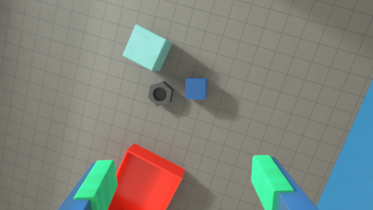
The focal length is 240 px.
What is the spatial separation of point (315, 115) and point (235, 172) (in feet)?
0.555

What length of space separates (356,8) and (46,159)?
61.5cm

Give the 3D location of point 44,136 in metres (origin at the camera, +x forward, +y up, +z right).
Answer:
(0.488, -0.063, -0.283)

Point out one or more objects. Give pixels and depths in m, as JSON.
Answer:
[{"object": "block", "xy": [146, 48], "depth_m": 0.378}, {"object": "cube", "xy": [195, 88], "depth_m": 0.397}, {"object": "tray", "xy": [145, 181], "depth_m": 0.470}, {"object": "nut", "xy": [154, 97], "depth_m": 0.429}]

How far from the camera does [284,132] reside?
42.2 centimetres

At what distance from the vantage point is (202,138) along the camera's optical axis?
44.4cm

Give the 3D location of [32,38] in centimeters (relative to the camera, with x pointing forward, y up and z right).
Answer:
(45.8, 12.5, -28.9)

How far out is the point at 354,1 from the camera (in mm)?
376

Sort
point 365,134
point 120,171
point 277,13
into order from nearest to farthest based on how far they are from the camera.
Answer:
point 277,13 < point 120,171 < point 365,134

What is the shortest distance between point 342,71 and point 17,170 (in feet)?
2.113

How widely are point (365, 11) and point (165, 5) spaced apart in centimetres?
31.5

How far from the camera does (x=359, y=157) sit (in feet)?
3.345

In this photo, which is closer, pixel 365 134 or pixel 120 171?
pixel 120 171

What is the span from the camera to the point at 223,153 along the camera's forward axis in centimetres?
44.3

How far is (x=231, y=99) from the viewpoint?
42.5 cm

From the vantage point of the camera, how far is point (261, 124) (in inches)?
16.75

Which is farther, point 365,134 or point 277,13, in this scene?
point 365,134

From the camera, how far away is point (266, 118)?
0.423 m
